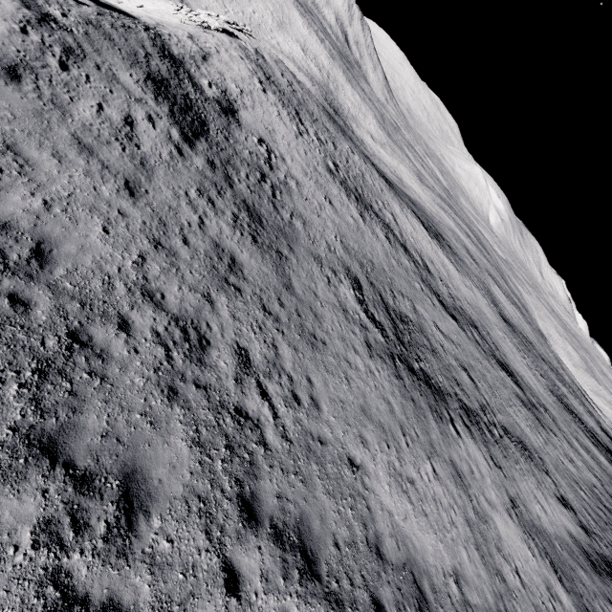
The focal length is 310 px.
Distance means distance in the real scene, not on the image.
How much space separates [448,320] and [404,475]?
18.8 metres

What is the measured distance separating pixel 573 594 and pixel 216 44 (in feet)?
135

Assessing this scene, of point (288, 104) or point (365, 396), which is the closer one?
point (365, 396)

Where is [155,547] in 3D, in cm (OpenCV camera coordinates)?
(-263, 421, 534)

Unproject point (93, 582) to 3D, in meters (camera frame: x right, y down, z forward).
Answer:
(-3.22, 4.19, 4.64)

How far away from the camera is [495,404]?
71.0ft

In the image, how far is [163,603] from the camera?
16.5 feet

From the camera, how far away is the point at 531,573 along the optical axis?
40.7ft

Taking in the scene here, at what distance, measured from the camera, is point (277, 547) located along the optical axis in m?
6.67

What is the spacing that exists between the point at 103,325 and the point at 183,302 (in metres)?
2.24

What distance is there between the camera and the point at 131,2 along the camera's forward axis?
1575 inches

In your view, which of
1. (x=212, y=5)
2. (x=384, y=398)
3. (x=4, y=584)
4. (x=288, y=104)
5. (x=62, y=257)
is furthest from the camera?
(x=212, y=5)

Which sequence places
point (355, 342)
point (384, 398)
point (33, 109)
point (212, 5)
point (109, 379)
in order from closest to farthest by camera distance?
point (109, 379)
point (33, 109)
point (384, 398)
point (355, 342)
point (212, 5)

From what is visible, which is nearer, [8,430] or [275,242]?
[8,430]

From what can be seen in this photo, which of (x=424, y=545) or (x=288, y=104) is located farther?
(x=288, y=104)

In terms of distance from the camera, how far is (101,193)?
30.2ft

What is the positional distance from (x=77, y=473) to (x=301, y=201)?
57.0 feet

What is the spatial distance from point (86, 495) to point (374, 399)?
9.69m

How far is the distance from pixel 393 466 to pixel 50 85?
17.4m

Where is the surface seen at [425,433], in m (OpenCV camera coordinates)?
(5.16, 5.53, 13.25)

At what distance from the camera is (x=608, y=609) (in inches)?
565

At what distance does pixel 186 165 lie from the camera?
13.1 metres

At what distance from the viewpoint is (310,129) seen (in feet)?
98.3
